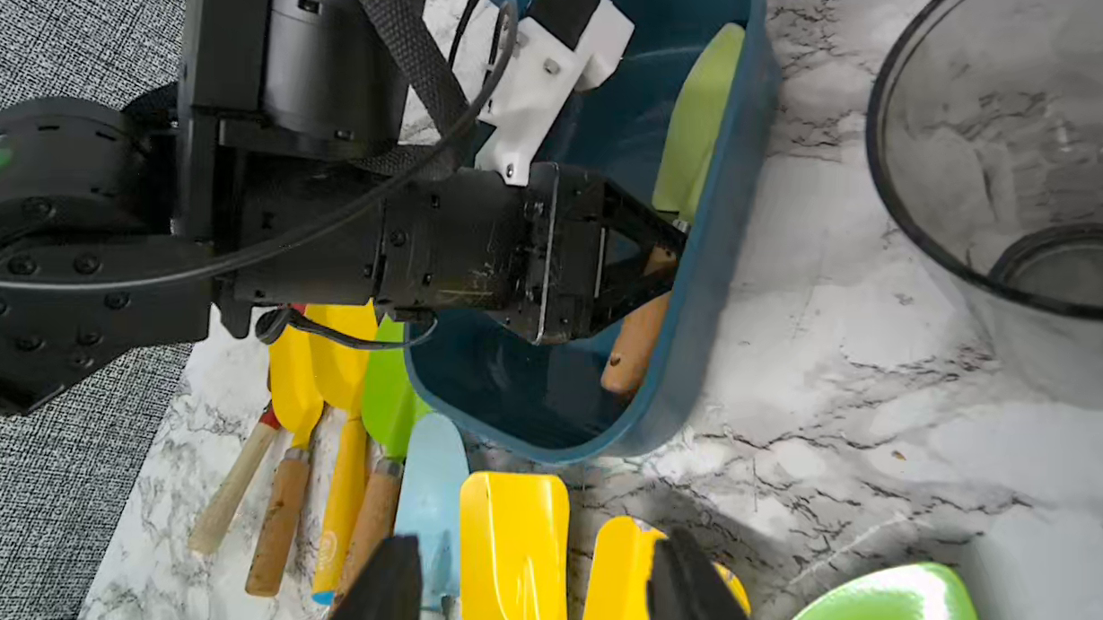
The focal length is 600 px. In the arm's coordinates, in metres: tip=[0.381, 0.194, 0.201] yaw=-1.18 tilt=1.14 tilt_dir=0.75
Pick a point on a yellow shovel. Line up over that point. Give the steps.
Yellow shovel: pixel (511, 504)
Spot straight below the gripper: (839, 609)
Error right in the picture ~ -0.146 m
Error up in the picture ~ 0.044 m
Picture right, in the arm's axes = (cos(yaw), sin(yaw)) = (cos(-1.18), sin(-1.18)) = (0.381, -0.925)
Picture up, in the arm's axes = (-sin(yaw), cos(yaw)) = (0.925, 0.381)
Move = error right * picture right + error up * picture up = -0.146 * (0.381, -0.925) + 0.044 * (0.925, 0.381) = (-0.015, 0.152) m
New position = tip + move = (0.381, 0.194) + (-0.015, 0.152) = (0.366, 0.346) m
Length of the move = sqrt((-0.015)**2 + 0.152**2) = 0.153 m
Lined up already (within 0.02 m)? 0.153 >= 0.02, so no
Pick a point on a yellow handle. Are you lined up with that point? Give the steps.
Yellow handle: pixel (354, 440)
Spot straight below the gripper: (839, 609)
Error right in the picture ~ -0.291 m
Error up in the picture ~ 0.095 m
Picture right, in the arm's axes = (cos(yaw), sin(yaw)) = (cos(-1.18), sin(-1.18)) = (0.381, -0.925)
Picture up, in the arm's axes = (-sin(yaw), cos(yaw)) = (0.925, 0.381)
Move = error right * picture right + error up * picture up = -0.291 * (0.381, -0.925) + 0.095 * (0.925, 0.381) = (-0.023, 0.305) m
New position = tip + move = (0.381, 0.194) + (-0.023, 0.305) = (0.358, 0.499) m
Length of the move = sqrt((-0.023)**2 + 0.305**2) = 0.306 m
Lined up (within 0.02 m)? 0.306 >= 0.02, so no
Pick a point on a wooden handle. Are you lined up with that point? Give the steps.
Wooden handle: pixel (295, 467)
Spot straight below the gripper: (839, 609)
Error right in the picture ~ -0.356 m
Error up in the picture ~ 0.086 m
Picture right, in the arm's axes = (cos(yaw), sin(yaw)) = (cos(-1.18), sin(-1.18)) = (0.381, -0.925)
Picture up, in the arm's axes = (-sin(yaw), cos(yaw)) = (0.925, 0.381)
Move = error right * picture right + error up * picture up = -0.356 * (0.381, -0.925) + 0.086 * (0.925, 0.381) = (-0.056, 0.362) m
New position = tip + move = (0.381, 0.194) + (-0.056, 0.362) = (0.325, 0.556) m
Length of the move = sqrt((-0.056)**2 + 0.362**2) = 0.366 m
Lined up (within 0.02 m)? 0.366 >= 0.02, so no
